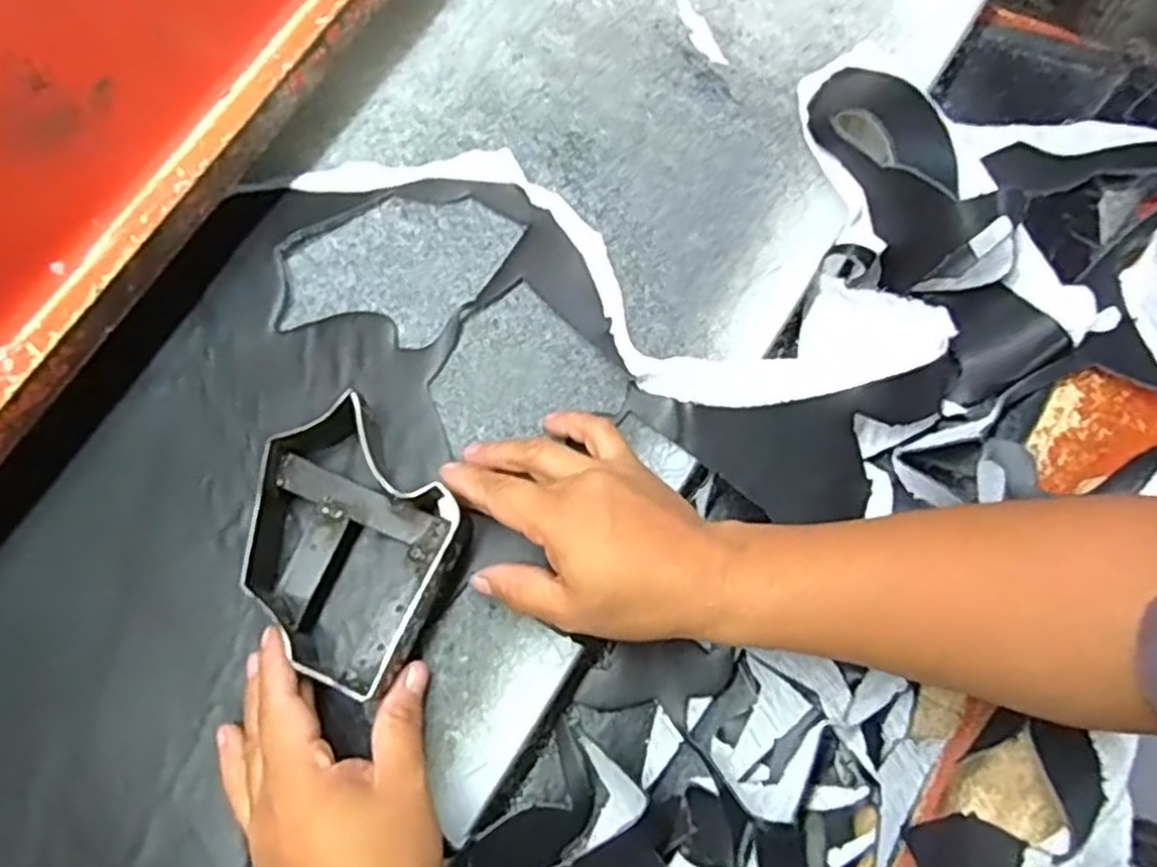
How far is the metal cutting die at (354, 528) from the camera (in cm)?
39.7
